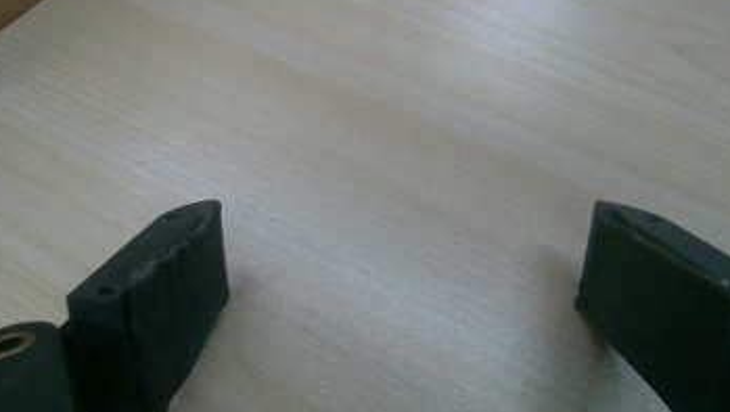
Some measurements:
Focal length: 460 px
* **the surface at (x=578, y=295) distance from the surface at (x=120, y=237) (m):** 0.108
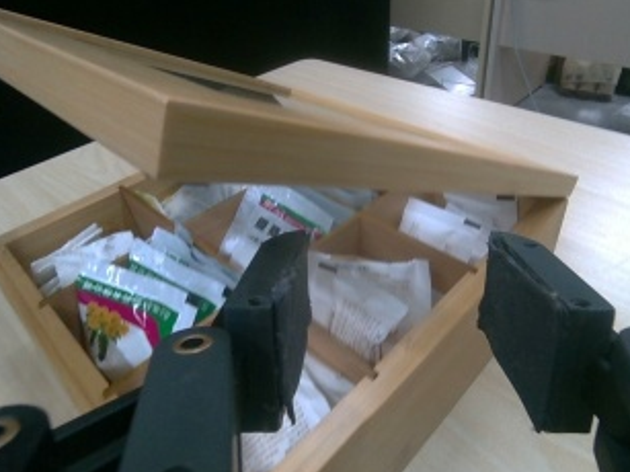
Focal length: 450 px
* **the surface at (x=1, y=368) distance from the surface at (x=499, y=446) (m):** 0.292
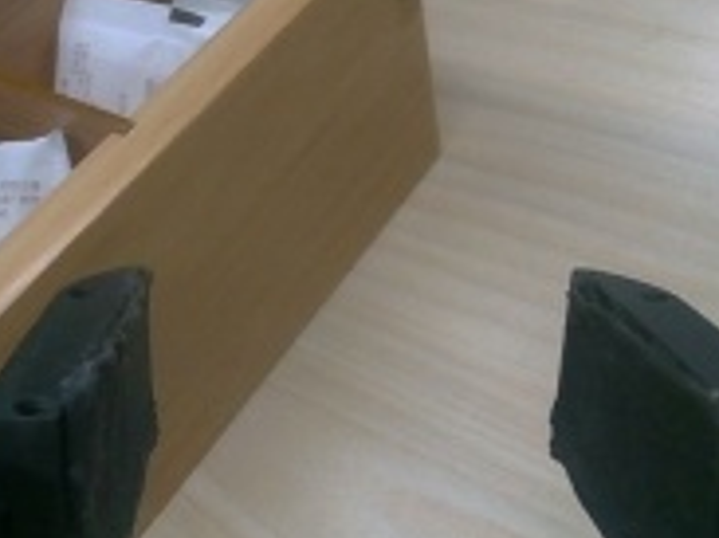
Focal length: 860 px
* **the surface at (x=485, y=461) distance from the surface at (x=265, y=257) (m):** 0.063
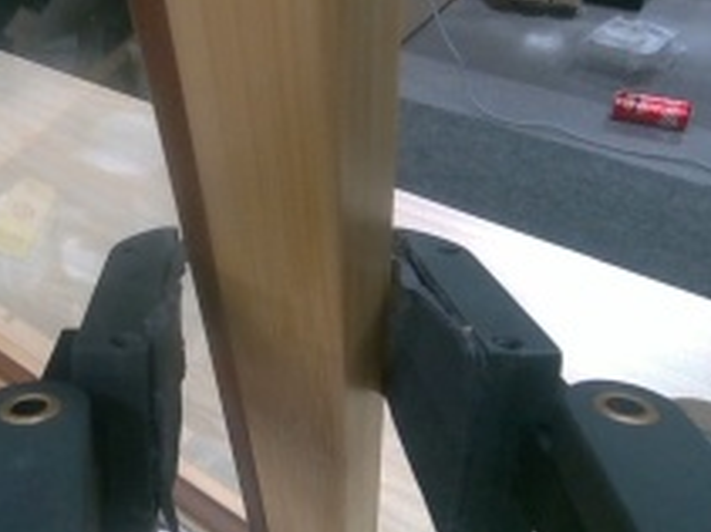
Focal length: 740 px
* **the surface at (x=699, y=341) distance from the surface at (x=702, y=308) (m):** 0.022
